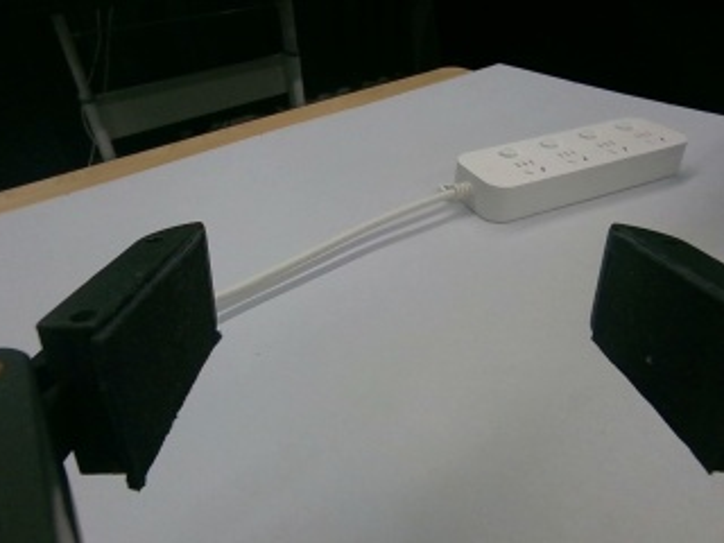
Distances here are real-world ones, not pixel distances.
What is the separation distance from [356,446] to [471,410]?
0.061 meters

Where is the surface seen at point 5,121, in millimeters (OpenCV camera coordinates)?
(-1176, -497, 1630)

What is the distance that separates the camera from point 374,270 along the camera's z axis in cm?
34.2

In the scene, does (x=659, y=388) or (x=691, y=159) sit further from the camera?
(x=691, y=159)

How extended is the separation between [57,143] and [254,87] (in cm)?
71.2

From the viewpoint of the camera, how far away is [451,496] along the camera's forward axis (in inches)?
8.29

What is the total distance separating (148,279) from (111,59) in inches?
73.76

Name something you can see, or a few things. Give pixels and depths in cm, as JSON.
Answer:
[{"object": "power strip", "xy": [571, 168], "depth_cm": 38.3}]

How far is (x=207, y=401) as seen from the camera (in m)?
0.259

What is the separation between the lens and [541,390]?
9.98 inches

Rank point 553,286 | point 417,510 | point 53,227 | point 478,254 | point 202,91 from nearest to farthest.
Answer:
point 417,510 < point 553,286 < point 478,254 < point 53,227 < point 202,91

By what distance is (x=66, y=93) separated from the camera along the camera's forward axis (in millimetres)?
1635

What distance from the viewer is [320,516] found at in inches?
8.17

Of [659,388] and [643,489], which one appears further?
[643,489]

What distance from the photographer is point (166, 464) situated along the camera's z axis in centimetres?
23.1

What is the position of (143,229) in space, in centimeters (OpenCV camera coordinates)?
(-17.8, -3.4, 40.3)

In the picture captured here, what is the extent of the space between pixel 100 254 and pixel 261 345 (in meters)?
0.175

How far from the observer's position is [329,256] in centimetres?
35.7
